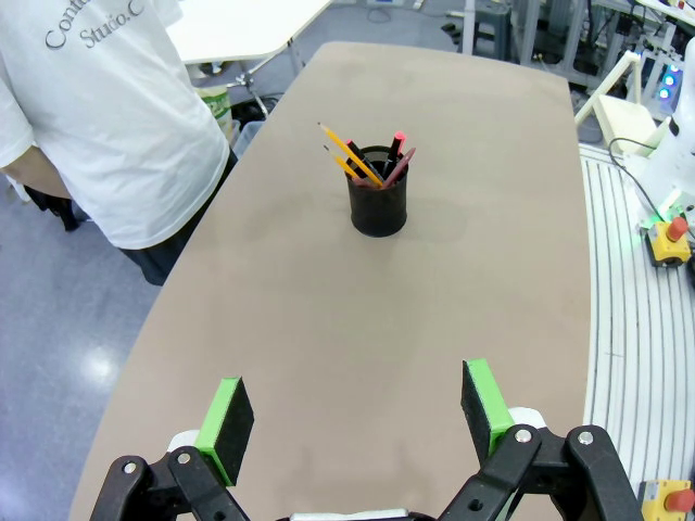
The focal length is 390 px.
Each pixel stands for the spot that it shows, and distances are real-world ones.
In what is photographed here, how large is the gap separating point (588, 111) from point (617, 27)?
1323mm

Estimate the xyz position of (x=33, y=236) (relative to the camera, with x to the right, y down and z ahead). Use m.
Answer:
(-2.059, -0.208, 1.972)

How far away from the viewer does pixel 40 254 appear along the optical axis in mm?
1882

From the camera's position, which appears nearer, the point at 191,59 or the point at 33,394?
the point at 191,59

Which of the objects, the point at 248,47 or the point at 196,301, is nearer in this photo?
the point at 196,301

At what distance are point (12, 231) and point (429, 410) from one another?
9.732ft

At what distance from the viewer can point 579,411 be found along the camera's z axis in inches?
15.91

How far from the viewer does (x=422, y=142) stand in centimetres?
65.8

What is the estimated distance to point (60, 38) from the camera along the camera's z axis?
0.38m

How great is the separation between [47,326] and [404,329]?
6.600ft

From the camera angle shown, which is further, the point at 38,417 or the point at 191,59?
the point at 38,417

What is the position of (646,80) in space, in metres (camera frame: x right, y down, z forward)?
(2.043, -1.288, 1.934)

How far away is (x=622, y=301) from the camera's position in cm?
61.2

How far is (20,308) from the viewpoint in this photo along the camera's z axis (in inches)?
66.62

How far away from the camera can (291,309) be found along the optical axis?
513 millimetres

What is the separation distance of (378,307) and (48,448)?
1786mm

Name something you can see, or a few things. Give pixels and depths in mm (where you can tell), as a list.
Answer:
- pens (367,163): 500 mm
- white T-shirt (109,119): 527 mm
- tan table (326,326): 498 mm
- black mesh pen holder (378,205)

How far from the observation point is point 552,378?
431mm
